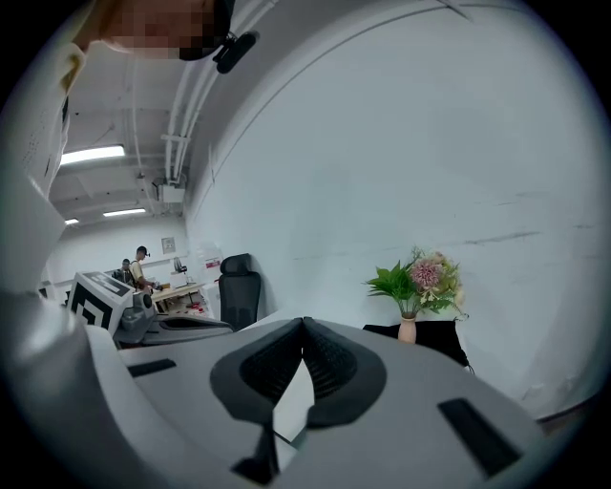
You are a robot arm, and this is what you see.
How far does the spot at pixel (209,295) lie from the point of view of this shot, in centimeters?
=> Approximately 141.3 cm.
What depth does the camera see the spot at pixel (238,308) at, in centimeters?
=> Approximately 102.5 cm.
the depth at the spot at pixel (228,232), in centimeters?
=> Approximately 131.3 cm.
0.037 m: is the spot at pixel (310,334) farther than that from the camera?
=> Yes.
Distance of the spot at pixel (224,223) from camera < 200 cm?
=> Yes.
